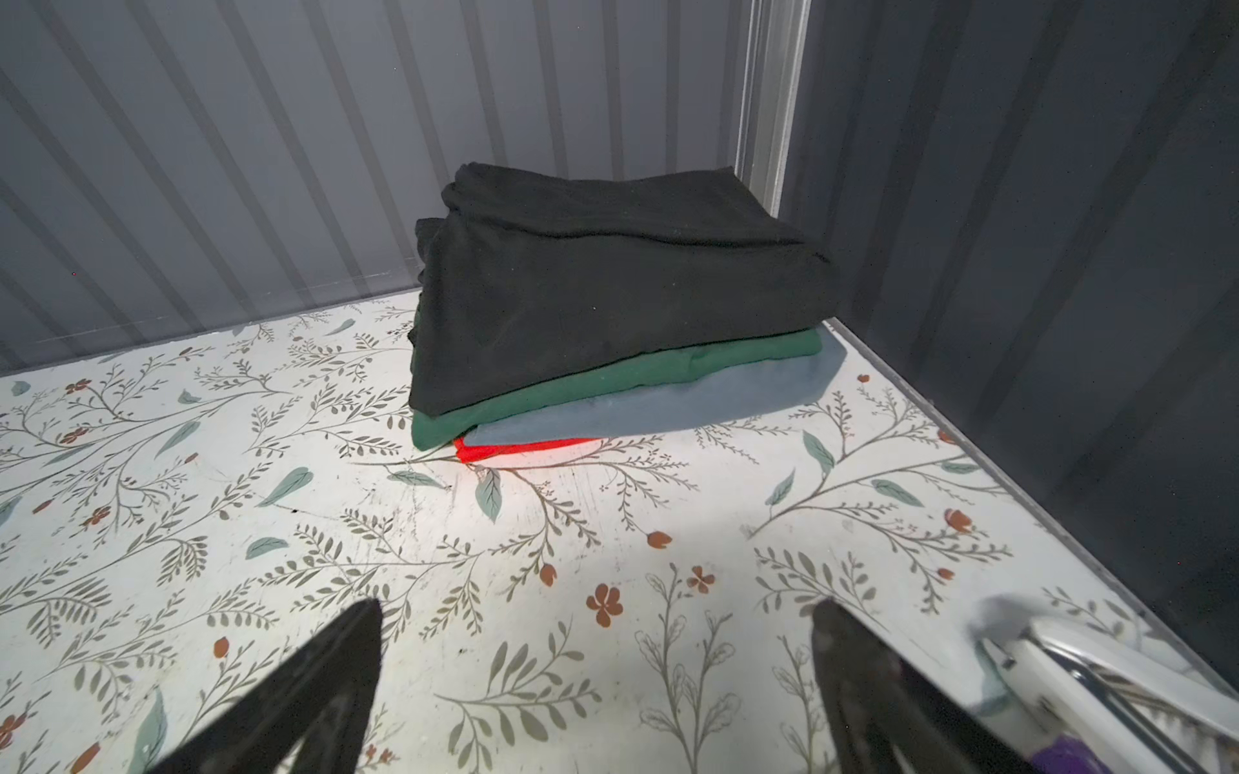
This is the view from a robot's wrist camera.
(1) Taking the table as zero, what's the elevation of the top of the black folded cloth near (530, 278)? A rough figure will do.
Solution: 0.10 meters
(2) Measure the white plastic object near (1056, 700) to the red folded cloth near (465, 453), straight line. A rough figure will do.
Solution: 0.26 meters
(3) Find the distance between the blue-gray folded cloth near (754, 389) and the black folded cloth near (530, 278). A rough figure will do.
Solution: 0.14 meters
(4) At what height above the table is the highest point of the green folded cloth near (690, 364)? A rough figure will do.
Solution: 0.06 meters
